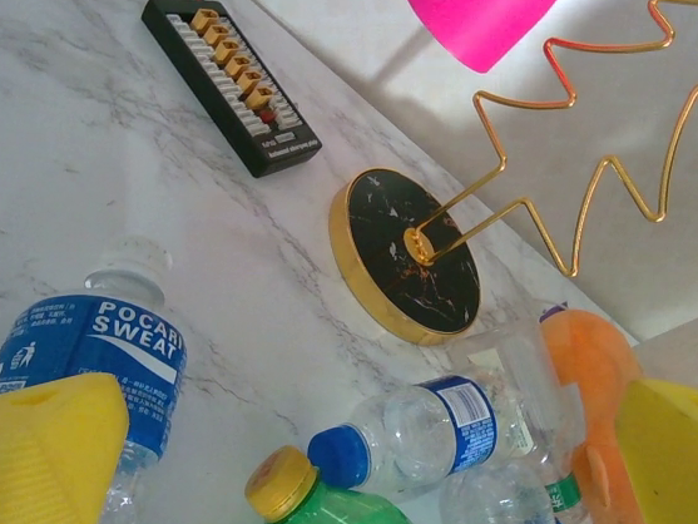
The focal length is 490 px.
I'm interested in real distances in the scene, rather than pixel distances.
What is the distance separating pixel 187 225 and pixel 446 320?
20.2cm

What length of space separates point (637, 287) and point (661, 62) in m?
0.32

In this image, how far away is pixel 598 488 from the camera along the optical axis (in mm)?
349

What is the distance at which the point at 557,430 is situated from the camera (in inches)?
14.05

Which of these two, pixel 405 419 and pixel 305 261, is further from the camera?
pixel 305 261

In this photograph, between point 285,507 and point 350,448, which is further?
point 350,448

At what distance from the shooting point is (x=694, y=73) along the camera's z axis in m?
0.43

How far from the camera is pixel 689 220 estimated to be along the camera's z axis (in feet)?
1.80

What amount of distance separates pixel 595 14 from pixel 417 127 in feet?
0.64

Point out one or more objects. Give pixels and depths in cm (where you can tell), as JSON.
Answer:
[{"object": "blue-capped clear bottle", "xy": [430, 433]}, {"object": "green bottle", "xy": [331, 517], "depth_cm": 21.4}, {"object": "Pocari Sweat bottle", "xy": [105, 352], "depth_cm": 16.8}]

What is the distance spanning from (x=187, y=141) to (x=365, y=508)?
24.1 centimetres

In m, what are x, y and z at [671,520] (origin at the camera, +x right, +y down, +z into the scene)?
(0.054, 0.043, 0.080)

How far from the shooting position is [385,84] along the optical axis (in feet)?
1.63

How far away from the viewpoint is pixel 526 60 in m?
0.45

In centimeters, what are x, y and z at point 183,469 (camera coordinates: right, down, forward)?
(-7.5, 9.5, 22.8)

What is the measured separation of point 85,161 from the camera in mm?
267

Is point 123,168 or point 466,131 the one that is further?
point 466,131

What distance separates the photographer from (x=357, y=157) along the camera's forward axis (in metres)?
0.44
